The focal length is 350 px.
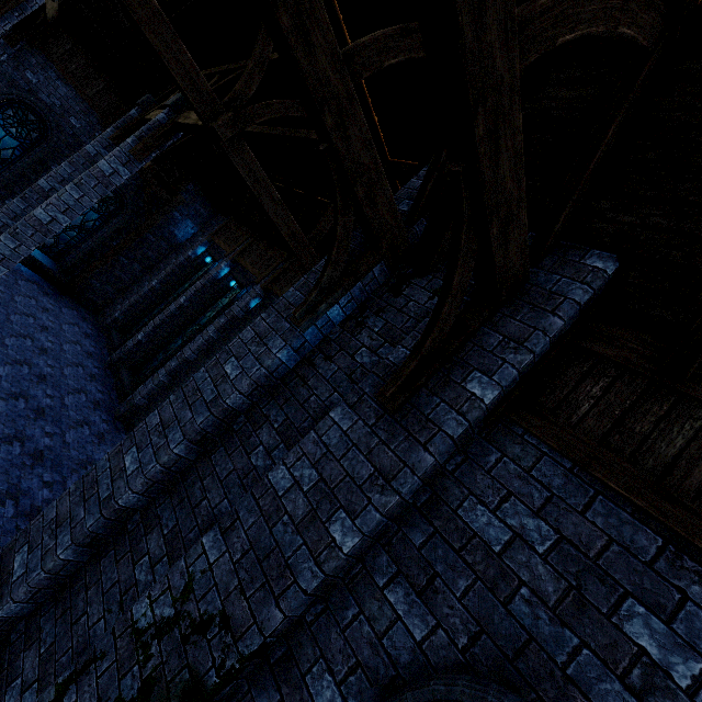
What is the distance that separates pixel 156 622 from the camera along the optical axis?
8.93ft

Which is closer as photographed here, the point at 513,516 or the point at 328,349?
the point at 513,516

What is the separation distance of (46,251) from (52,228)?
861 cm

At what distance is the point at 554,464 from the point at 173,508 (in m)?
3.59

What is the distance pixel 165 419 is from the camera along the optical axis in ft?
13.4

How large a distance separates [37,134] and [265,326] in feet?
48.0

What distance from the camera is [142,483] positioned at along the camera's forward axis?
3.71 m

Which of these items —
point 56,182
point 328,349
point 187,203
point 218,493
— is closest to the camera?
point 218,493

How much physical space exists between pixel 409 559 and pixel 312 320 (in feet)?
8.21

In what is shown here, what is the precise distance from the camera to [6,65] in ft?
35.8

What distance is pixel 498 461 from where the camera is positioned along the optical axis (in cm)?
263

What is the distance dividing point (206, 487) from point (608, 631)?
133 inches

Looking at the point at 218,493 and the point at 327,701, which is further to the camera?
the point at 218,493

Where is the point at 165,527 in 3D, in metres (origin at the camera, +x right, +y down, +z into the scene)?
(-1.89, 1.79, 3.58)

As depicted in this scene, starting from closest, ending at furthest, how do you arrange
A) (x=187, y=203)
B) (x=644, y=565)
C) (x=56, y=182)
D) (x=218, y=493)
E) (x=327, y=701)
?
(x=644, y=565), (x=327, y=701), (x=218, y=493), (x=56, y=182), (x=187, y=203)

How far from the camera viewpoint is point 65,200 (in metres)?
7.41

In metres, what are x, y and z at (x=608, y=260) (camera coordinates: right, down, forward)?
(2.11, -0.74, 2.88)

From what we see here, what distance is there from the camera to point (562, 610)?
204 cm

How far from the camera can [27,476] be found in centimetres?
646

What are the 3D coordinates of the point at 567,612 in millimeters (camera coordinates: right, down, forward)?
(1251, 1511, 2027)

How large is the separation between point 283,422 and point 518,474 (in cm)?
225

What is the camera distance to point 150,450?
3.89 m
